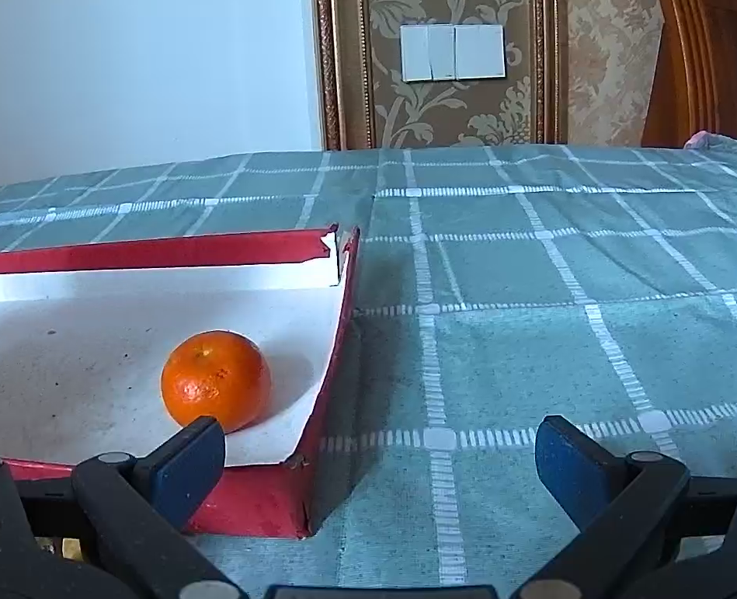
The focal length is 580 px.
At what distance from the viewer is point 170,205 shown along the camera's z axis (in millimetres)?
512

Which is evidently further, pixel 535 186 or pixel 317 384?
pixel 535 186

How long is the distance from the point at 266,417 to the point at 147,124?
0.776 metres

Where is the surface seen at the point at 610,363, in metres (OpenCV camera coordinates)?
(0.114, 0.030, 0.258)

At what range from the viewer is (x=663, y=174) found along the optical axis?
0.537 meters

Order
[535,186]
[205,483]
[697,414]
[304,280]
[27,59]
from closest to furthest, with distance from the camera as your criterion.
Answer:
1. [205,483]
2. [697,414]
3. [304,280]
4. [535,186]
5. [27,59]

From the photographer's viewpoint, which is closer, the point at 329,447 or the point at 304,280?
the point at 329,447

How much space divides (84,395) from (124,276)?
105 mm

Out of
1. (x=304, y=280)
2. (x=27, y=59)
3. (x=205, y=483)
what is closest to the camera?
(x=205, y=483)

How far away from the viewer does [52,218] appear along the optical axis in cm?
51.4

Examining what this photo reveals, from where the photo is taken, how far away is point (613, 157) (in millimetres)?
594

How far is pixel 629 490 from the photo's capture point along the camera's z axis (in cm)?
7.9

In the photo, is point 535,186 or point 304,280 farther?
point 535,186

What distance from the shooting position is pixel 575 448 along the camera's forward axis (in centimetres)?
11.1

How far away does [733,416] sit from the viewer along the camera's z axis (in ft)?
0.694

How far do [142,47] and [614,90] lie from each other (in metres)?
0.849

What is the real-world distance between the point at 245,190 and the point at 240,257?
22.1 centimetres

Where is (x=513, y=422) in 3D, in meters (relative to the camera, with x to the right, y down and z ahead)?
(0.059, 0.050, 0.228)

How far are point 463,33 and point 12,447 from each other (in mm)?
838

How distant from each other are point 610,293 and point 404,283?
0.123m

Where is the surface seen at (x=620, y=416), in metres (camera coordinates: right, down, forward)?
(0.105, 0.049, 0.224)

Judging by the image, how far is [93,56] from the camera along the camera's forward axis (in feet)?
2.609

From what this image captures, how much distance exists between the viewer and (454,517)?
186mm
